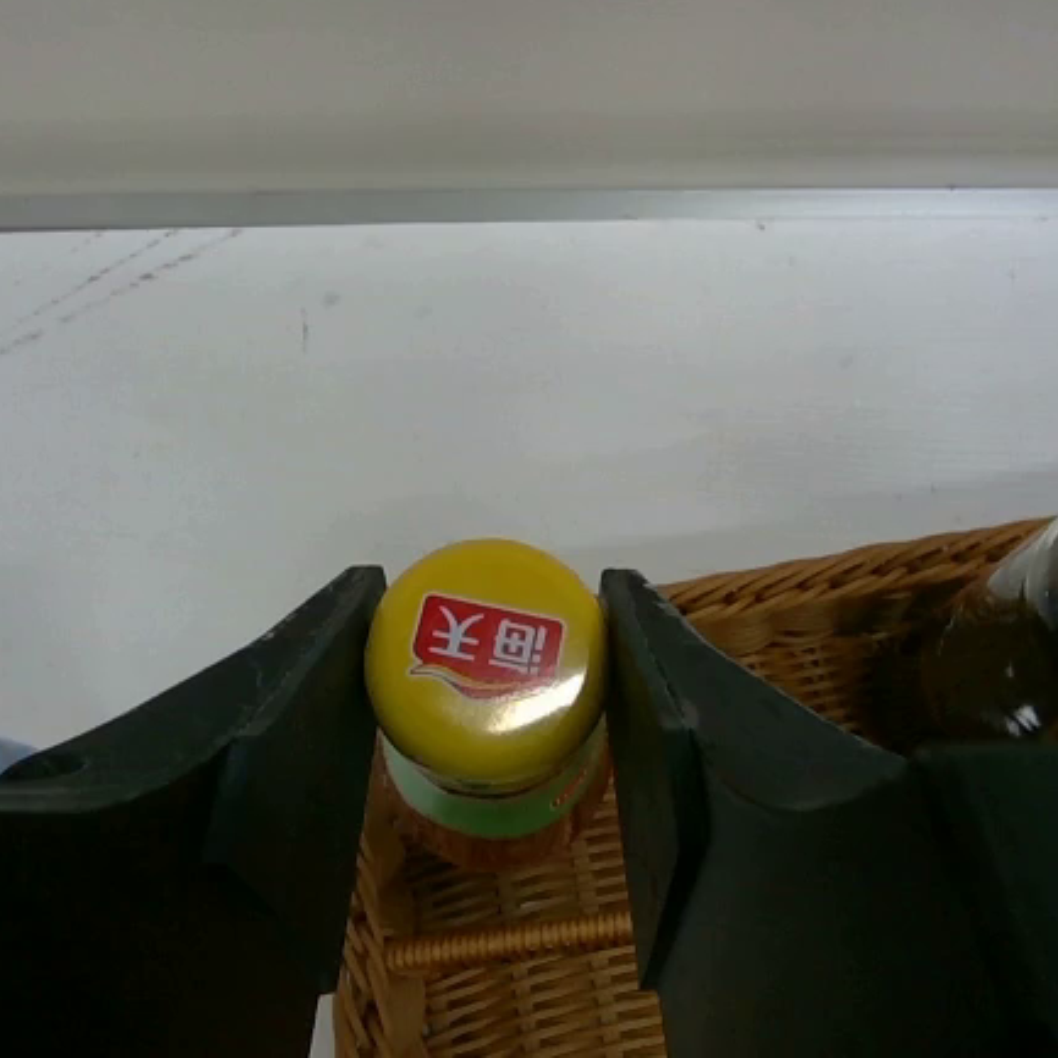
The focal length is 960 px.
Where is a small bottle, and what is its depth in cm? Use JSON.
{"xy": [487, 631], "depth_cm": 12.1}
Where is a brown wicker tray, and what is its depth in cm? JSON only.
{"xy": [487, 966], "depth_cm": 31.0}
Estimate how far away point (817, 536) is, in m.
0.400
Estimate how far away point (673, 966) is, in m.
0.076
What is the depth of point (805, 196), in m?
0.470
